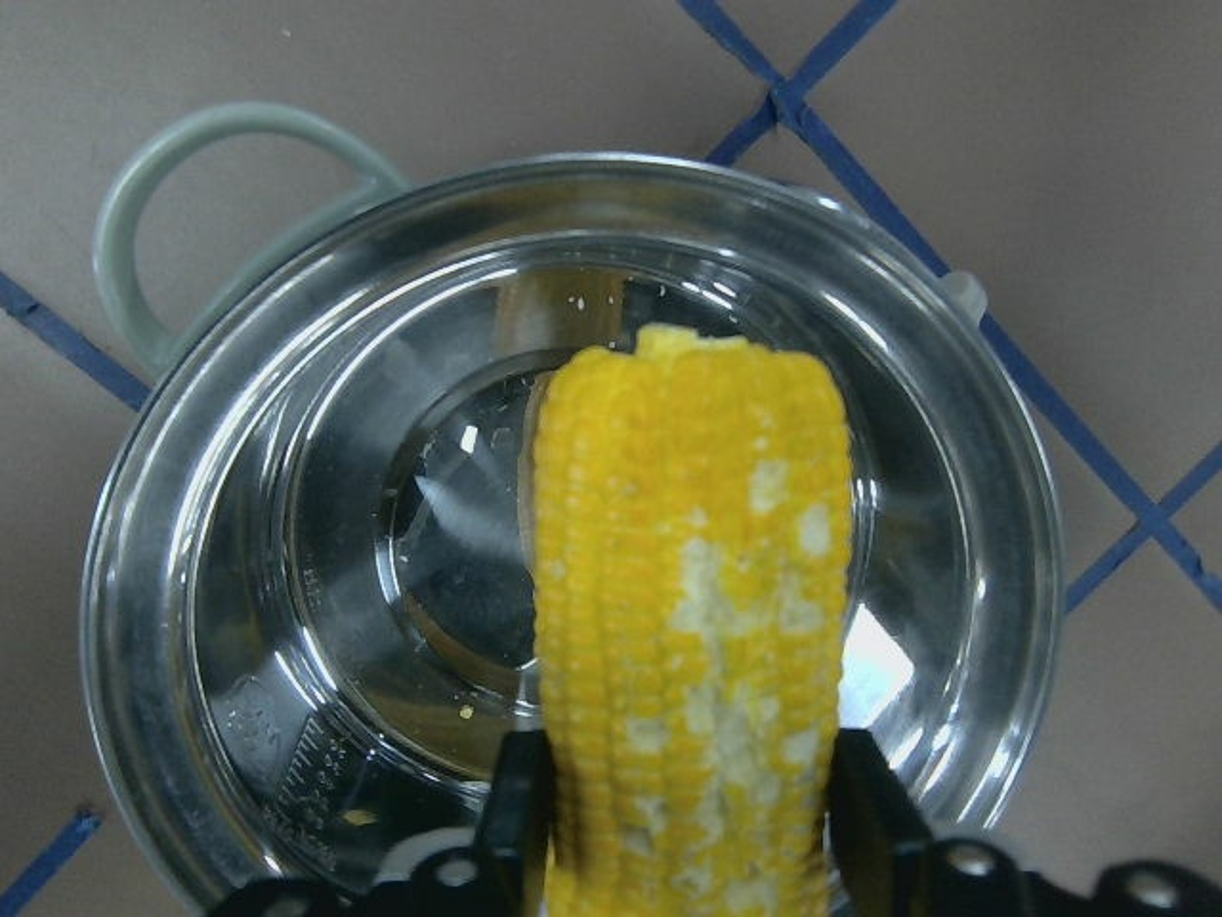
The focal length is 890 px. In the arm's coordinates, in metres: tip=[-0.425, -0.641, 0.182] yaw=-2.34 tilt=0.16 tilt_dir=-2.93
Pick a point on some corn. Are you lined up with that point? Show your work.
Corn: pixel (688, 574)
Going straight down, the gripper lands at: (684, 779)
Offset right in the image ≈ -0.001 m
Offset up in the image ≈ 0.045 m
Image right, in the arm's axes = (cos(yaw), sin(yaw)) = (cos(-2.34), sin(-2.34)) = (-0.696, -0.718)
Image up, in the arm's axes = (-sin(yaw), cos(yaw)) = (0.718, -0.696)
Move = offset right × image right + offset up × image up = -0.001 × (-0.696, -0.718) + 0.045 × (0.718, -0.696) = (0.033, -0.031) m
New position = tip + move = (-0.425, -0.641) + (0.033, -0.031) = (-0.392, -0.672) m
Distance to move = √(0.033² + (-0.031)²) = 0.045 m
Lined up (within 0.02 m)? 0.045 ≥ 0.02, so no
